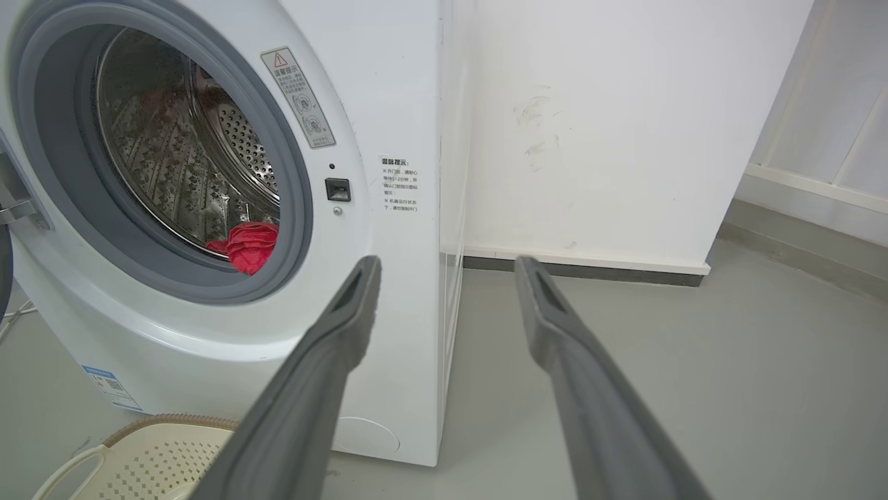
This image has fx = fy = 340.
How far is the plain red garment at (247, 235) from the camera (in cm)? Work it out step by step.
Actual span ≈ 6.8 cm
Endpoints: (230, 261), (257, 222)
Span in the image = √((257 - 230)² + (261 - 222)²) = 47 px
Distance from the camera = focal length · actual span / span in the image = 340 · 6.8 / 47 = 49.2 cm
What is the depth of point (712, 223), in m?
0.854
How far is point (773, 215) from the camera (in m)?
1.191
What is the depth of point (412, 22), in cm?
23.0
